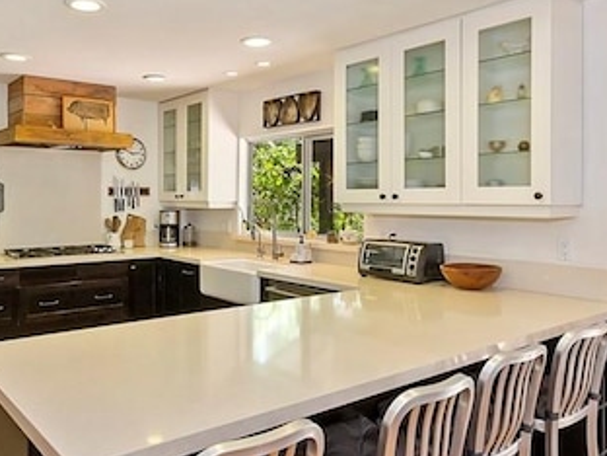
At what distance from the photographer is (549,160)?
2.68 metres

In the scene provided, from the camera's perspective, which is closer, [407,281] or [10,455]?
[10,455]

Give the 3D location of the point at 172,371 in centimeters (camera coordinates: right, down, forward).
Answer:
(-37, 40, 163)

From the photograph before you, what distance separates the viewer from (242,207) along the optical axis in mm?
5039

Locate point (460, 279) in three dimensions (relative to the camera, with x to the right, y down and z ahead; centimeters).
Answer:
(77, 25, 309)

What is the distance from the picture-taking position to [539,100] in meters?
2.69

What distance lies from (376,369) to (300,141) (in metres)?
3.13

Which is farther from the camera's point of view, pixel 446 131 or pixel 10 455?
pixel 446 131

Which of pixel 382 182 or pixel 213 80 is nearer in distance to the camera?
pixel 382 182

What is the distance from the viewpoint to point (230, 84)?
460 centimetres

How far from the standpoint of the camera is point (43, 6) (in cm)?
257

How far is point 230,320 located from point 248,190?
9.45 ft

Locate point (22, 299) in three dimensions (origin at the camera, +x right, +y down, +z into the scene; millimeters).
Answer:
(-2028, 508, 4025)

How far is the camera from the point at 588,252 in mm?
2905

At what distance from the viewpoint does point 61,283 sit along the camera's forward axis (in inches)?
166

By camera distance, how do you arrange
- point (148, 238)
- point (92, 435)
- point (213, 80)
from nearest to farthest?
point (92, 435), point (213, 80), point (148, 238)

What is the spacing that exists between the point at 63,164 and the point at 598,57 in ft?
13.2

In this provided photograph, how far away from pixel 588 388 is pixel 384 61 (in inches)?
73.4

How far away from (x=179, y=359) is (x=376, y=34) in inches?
85.6

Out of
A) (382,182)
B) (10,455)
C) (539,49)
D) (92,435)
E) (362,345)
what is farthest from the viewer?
(382,182)

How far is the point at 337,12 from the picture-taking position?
2802 millimetres

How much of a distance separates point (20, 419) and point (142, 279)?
11.2ft

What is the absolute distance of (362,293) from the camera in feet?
9.86
